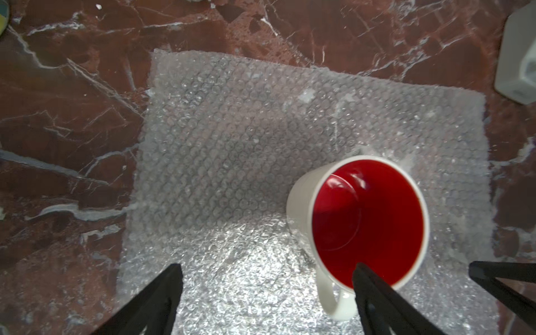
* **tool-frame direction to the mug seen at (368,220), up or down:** down
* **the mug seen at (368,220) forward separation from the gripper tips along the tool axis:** 0.080 m
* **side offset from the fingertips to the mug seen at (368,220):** 0.101 m to the right
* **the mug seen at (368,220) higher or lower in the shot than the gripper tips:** higher
